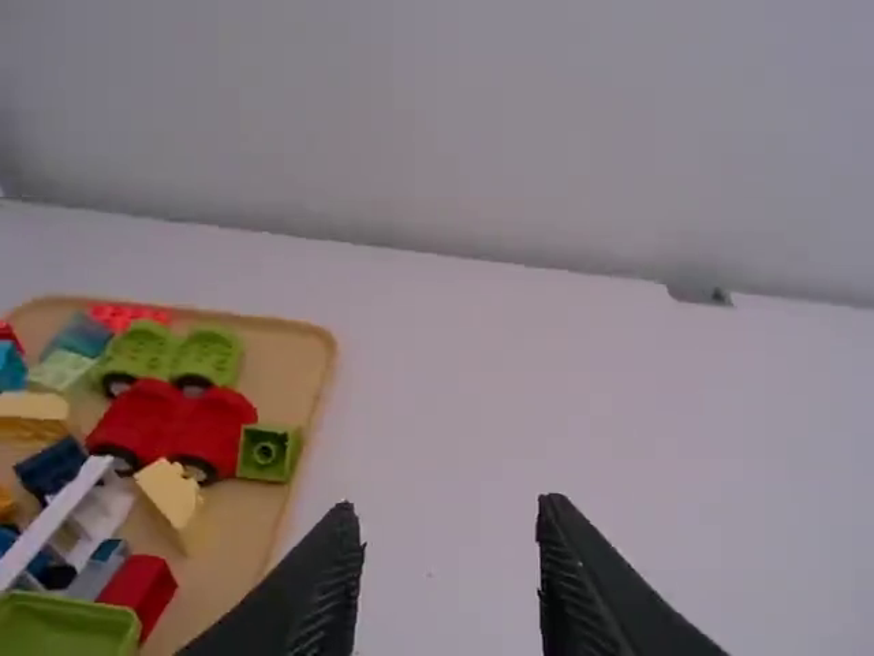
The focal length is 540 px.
<question>Looking down the gripper's axis, how far ahead of the tips is the pale yellow sloped block located at (170, 494)? No need to be exact.</question>
<answer>16 centimeters</answer>
<question>left or right for the pale yellow sloped block located at (170, 494)</question>
<answer>left</answer>
